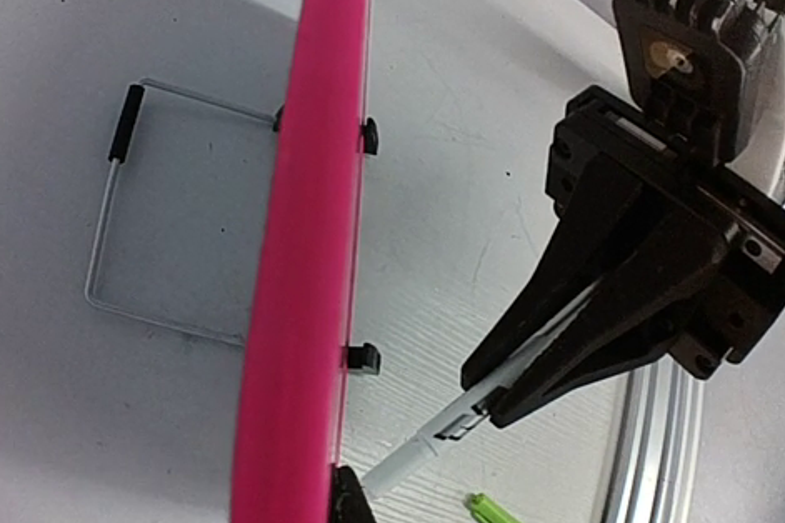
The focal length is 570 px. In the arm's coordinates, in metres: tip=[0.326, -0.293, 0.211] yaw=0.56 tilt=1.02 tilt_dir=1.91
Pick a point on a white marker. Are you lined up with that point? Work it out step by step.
White marker: pixel (434, 452)
Where the gripper would land if it went straight down: (182, 491)
Error right in the picture ≈ 0.050 m
Error up in the picture ≈ 0.010 m
Picture right, in the arm's axes = (cos(yaw), sin(yaw)) = (cos(0.56), sin(0.56)) = (0.847, 0.531)
Picture up, in the arm's axes = (-sin(yaw), cos(yaw)) = (-0.531, 0.847)
Move = error right × picture right + error up × picture up = 0.050 × (0.847, 0.531) + 0.010 × (-0.531, 0.847) = (0.037, 0.035) m
Target = tip + move = (0.326, -0.293) + (0.037, 0.035) = (0.363, -0.258) m
Distance to move = √(0.037² + 0.035²) = 0.051 m
Lined up (within 0.02 m)? 0.051 ≥ 0.02, so no
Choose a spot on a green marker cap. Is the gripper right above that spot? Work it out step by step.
Green marker cap: pixel (495, 518)
Where the gripper would land if it went straight down: (182, 491)
Error right in the picture ≈ 0.191 m
Error up in the picture ≈ -0.021 m
Picture right, in the arm's axes = (cos(yaw), sin(yaw)) = (cos(0.56), sin(0.56)) = (0.847, 0.531)
Picture up, in the arm's axes = (-sin(yaw), cos(yaw)) = (-0.531, 0.847)
Move = error right × picture right + error up × picture up = 0.191 × (0.847, 0.531) + (-0.021) × (-0.531, 0.847) = (0.173, 0.084) m
Target = tip + move = (0.326, -0.293) + (0.173, 0.084) = (0.499, -0.209) m
Distance to move = √(0.173² + 0.084²) = 0.192 m
Lined up (within 0.02 m)? 0.192 ≥ 0.02, so no
